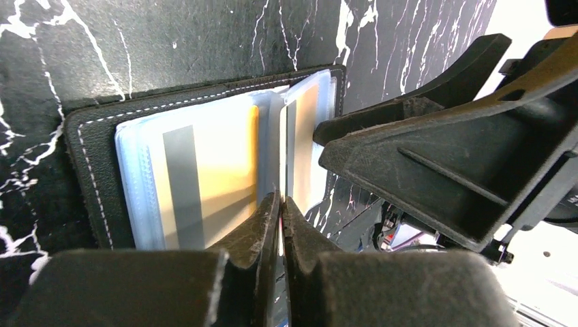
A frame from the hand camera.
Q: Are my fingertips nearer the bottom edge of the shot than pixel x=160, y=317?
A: no
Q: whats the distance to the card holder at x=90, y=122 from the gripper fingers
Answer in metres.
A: 0.09
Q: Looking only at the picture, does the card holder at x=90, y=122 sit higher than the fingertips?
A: yes
